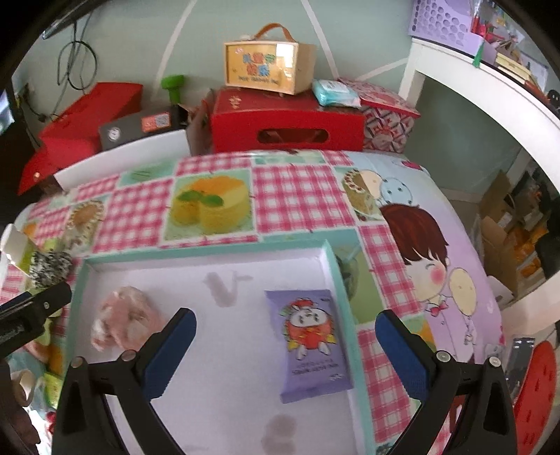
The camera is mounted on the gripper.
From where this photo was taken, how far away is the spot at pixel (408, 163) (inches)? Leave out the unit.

14.2

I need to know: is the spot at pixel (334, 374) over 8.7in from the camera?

nope

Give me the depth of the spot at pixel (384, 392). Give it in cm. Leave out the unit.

15.1

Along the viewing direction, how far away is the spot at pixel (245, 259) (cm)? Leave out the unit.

21.6

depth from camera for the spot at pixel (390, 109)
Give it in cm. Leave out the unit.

40.4

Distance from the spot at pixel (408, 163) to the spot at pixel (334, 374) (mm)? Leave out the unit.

405

